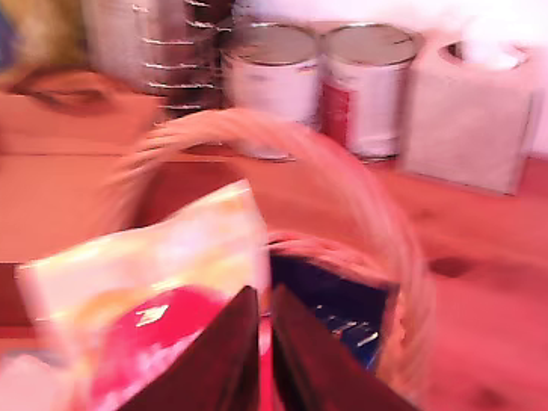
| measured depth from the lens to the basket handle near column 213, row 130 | 11.3 inches. |
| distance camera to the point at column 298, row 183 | 27.1 inches. |
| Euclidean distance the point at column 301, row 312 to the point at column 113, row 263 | 9.5 inches. |
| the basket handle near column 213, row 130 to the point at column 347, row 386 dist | 8.0 inches. |
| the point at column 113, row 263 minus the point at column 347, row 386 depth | 9.9 inches. |
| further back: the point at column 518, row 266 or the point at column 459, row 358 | The point at column 518, row 266. |
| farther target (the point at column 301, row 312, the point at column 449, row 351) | The point at column 449, row 351. |
